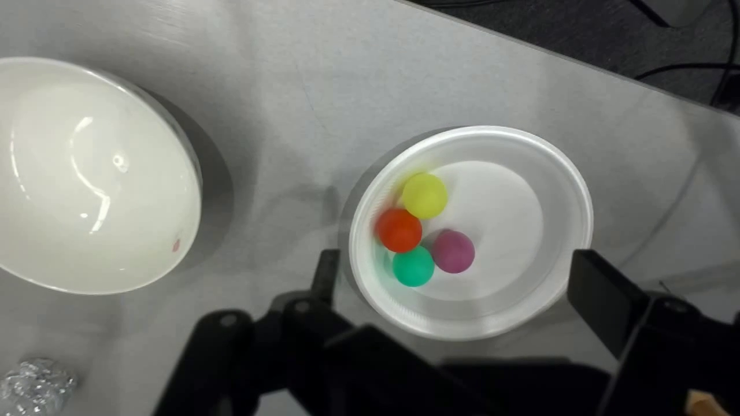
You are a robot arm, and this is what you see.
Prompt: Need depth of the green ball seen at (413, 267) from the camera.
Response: ~15.2 inches

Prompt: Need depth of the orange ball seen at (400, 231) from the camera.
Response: ~14.7 inches

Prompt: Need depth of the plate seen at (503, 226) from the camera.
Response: ~16.3 inches

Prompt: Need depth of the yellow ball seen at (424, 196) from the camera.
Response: ~14.6 inches

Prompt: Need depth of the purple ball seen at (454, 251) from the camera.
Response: ~15.1 inches

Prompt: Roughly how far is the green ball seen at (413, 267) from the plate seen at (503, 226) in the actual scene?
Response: ~4.0 inches

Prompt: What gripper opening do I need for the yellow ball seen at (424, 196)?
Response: ~1.7 inches

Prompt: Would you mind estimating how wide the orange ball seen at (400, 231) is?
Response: ~1.7 inches

